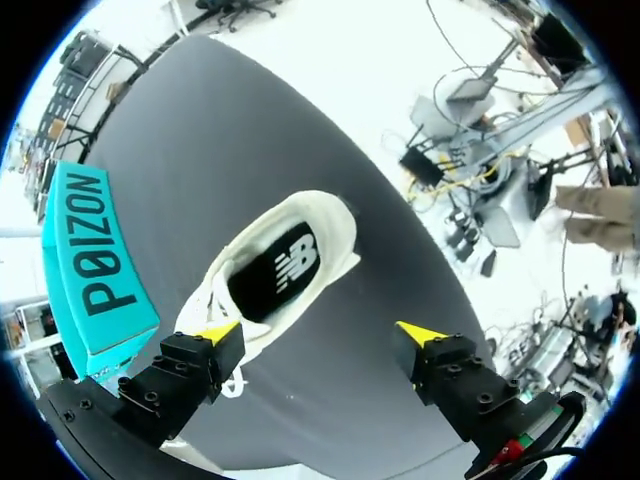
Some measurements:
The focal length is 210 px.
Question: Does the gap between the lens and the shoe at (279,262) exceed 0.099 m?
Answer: Yes

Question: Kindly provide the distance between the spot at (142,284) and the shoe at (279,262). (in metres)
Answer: Roughly 0.278 m

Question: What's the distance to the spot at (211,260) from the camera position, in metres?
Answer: Roughly 0.245 m

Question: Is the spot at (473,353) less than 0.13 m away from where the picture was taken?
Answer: Yes

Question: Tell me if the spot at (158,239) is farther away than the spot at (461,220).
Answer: No

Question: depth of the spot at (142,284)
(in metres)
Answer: Roughly 0.261 m

